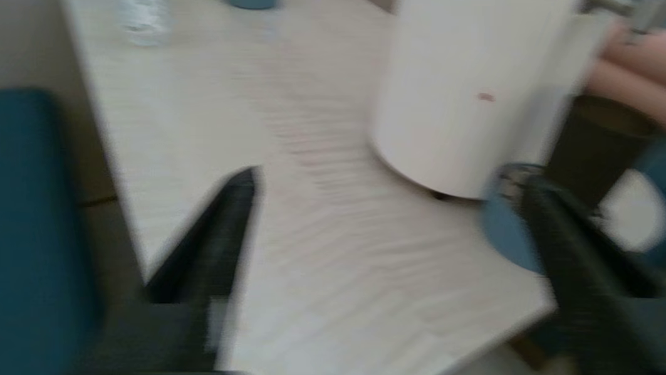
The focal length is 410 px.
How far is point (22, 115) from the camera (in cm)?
101.2
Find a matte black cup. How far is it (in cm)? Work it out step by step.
Position in the image: (608, 133)
Opposite edges: (565, 123), (628, 169)
Apparent size = √((628 - 565)² + (169 - 123)²) = 78 px
Actual size ≈ 6.7 cm
Distance = focal length × actual size / apparent size = 410 × 6.7 / 78 = 35.2 cm
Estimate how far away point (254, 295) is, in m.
0.374
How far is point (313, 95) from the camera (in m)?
0.685
